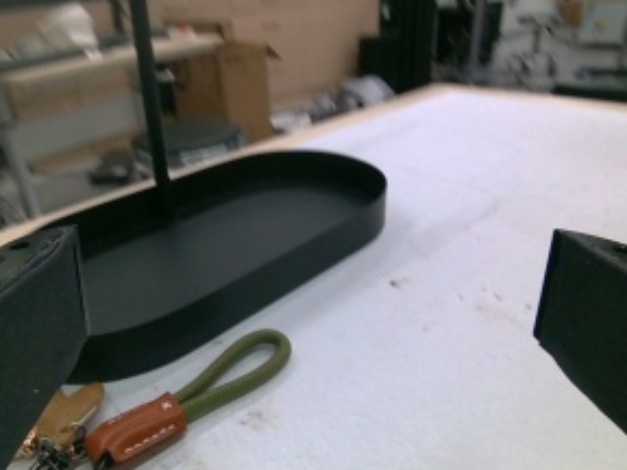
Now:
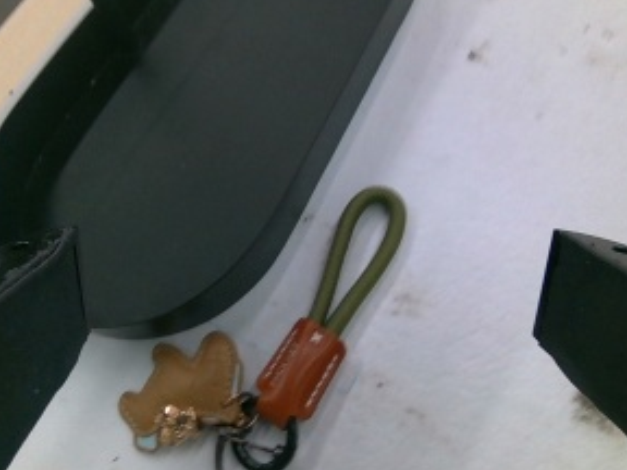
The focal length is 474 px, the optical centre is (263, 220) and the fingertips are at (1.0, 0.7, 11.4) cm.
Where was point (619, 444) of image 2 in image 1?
out of view
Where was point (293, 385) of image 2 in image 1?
[123, 431]
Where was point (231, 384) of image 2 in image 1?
[79, 419]
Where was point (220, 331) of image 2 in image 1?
[101, 384]
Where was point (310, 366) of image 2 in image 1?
[147, 426]
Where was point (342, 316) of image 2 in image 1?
[197, 402]
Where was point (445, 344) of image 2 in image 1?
[269, 459]
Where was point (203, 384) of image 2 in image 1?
[59, 413]
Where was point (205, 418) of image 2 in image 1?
[41, 437]
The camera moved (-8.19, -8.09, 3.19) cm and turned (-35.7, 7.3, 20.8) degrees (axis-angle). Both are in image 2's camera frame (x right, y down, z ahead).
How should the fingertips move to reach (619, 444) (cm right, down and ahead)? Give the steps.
In image 1: out of view, so can't triangulate
Depth ≈ 15.6 cm
Right of the camera ≈ 11.8 cm
Down from the camera ≈ 7.5 cm
Offset = (right, down, depth) − fingertips = (11.8, 7.5, 15.6) − (1.0, 0.7, 11.4) = (10.8, 6.8, 4.2) cm
If I closed now, would that point be between the fingertips? no
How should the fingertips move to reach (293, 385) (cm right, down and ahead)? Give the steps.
In image 1: (123, 431)
Lens distortion: small
Without the rotation = (123, 431) rotated by (35.7, -7.3, -20.8) degrees = (99, 174)
Disparity in y = 174 − 385 = -211 px
Pixels from centre = 174 − 220 = -46 px
Depth = (focal length × move down − pixels from centre × move ahead) / disparity = (474 × (-8.09) − (-46) × 3.19) / (-211) = (-3834.66 − (-146.74)) / (-211) = -3687.92 / (-211) = 17.5 cm
Right of the camera = (x − centre x) × depth / focal length = (293 − 263) × 17.5 / 474 = 1.1 cm
Down from the camera = (y − centre y) × depth / focal length = (385 − 220) × 17.5 / 474 = 6.1 cm
Offset = (right, down, depth) − fingertips = (1.1, 6.1, 17.5) − (1.0, 0.7, 11.4) = (0.1, 5.4, 6.1) cm
If I closed now, would that point be between the fingertips? no
